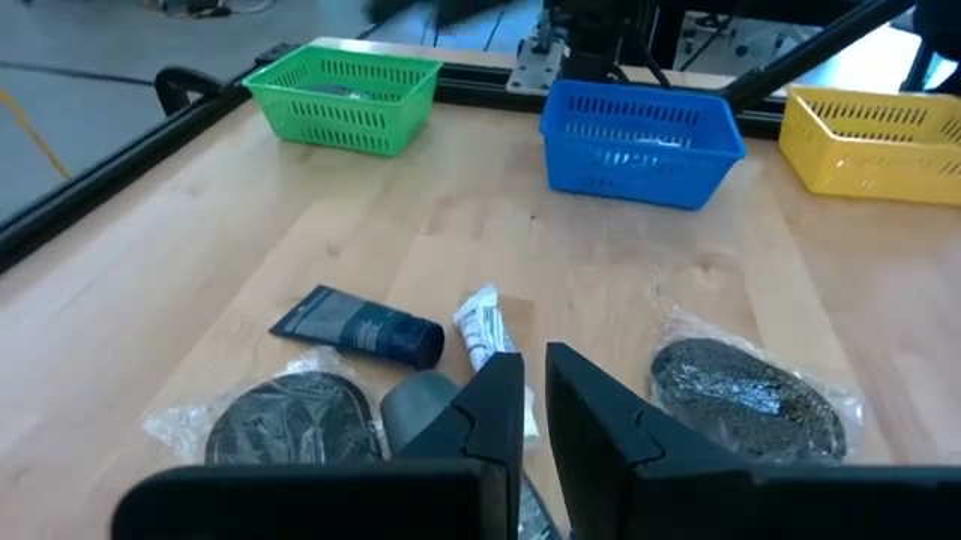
What is the position of the dark bottle expressed in the camera frame? Axes: x right, y down, z forward. Answer in centimetres.
[-6.6, 2.9, 26.3]

In the camera frame (x right, y down, z forward), what are the coordinates of the thin white tube if the origin is placed at the point where the gripper's fingertips meet? Use centimetres.
[-1.0, 0.6, 15.5]

